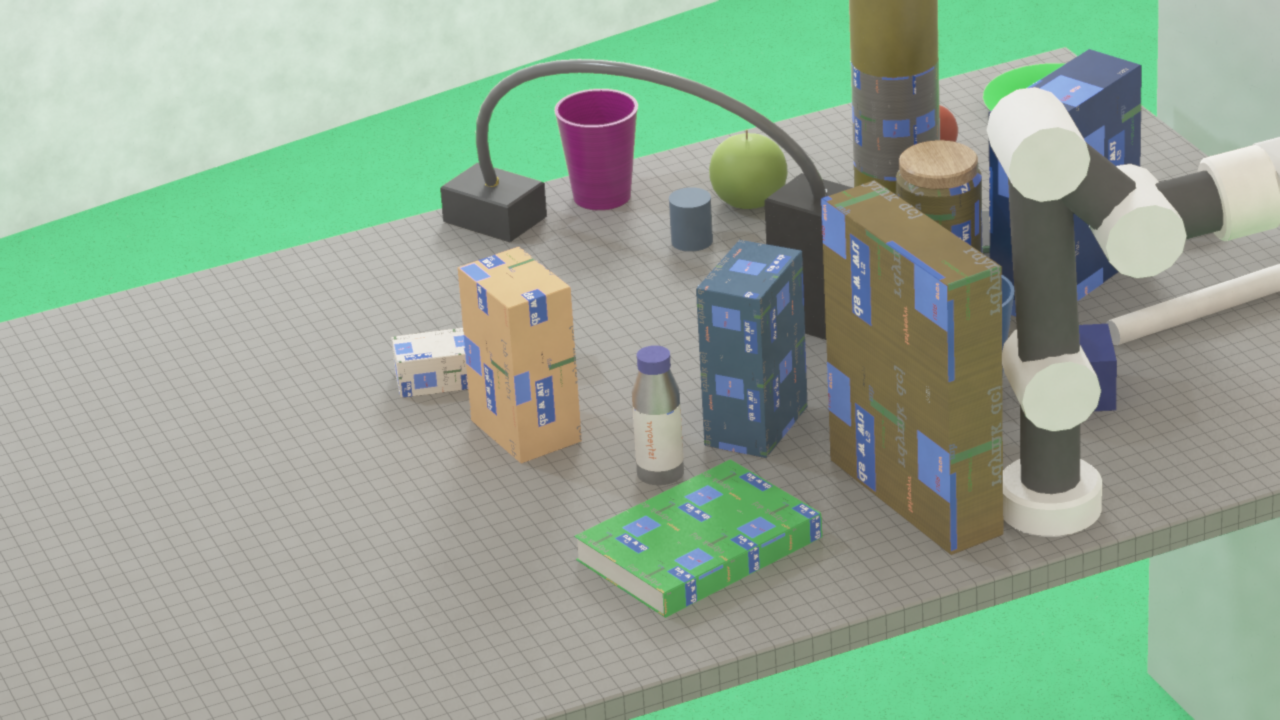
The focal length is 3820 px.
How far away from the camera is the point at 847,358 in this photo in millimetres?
3383

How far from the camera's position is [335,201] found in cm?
583.5

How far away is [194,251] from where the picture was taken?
5.723 meters

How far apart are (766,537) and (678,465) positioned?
15.9 centimetres

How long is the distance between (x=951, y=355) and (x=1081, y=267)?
48.8cm

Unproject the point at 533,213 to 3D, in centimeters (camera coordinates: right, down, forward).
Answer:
(-10.8, -14.8, 387.5)

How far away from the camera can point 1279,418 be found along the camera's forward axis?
3493mm

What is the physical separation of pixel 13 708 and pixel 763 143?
3.454 feet

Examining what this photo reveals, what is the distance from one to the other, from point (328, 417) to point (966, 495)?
641mm

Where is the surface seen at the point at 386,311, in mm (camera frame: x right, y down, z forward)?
(-249, -48, 3751)

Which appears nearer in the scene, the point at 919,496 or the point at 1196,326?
the point at 919,496

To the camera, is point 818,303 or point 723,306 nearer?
point 723,306

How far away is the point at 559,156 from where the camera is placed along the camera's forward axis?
5.922 metres

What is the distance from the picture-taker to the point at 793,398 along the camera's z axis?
3516 mm

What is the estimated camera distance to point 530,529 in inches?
133.93

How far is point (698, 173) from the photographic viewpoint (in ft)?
13.003

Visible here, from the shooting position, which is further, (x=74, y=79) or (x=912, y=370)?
(x=74, y=79)
